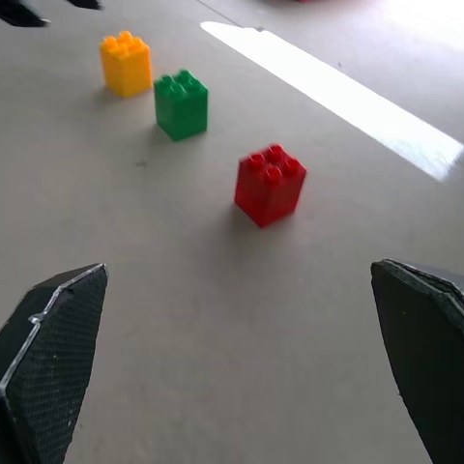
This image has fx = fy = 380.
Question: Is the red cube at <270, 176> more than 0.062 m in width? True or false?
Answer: false

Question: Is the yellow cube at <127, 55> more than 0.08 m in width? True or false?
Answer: false

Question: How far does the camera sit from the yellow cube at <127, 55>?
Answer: 30.2 cm

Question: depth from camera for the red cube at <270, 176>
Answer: 21.9 cm

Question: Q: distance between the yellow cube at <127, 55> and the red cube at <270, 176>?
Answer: 17.1 cm

